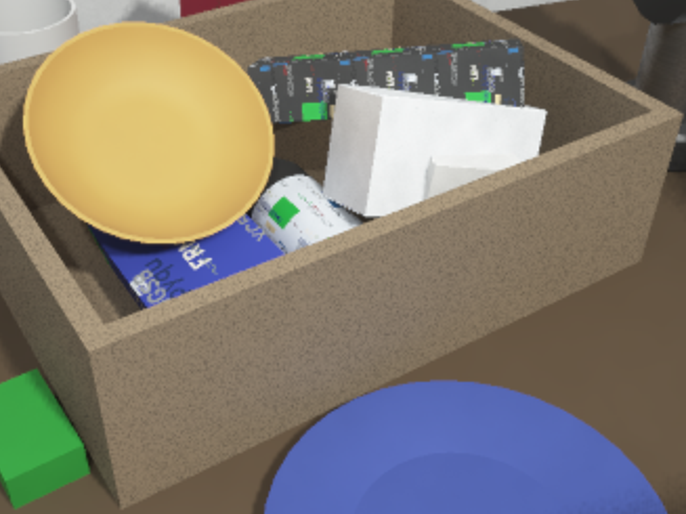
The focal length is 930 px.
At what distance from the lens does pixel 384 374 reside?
569 millimetres

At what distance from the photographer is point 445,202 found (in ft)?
1.702

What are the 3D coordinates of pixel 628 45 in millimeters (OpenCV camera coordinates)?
(284, -211, 941)

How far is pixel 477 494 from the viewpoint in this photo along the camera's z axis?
1.667 ft

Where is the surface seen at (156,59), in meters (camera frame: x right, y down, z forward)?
(-0.127, -0.134, 0.624)

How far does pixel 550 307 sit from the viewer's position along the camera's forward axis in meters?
0.634

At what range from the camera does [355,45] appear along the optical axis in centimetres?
79.5

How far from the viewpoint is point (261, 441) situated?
0.535 m

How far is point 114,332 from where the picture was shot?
431mm

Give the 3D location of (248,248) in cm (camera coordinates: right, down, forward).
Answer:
(-5.9, -0.5, 57.3)

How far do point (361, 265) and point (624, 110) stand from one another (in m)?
0.236

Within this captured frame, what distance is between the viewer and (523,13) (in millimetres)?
995

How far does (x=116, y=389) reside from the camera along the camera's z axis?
0.444 m
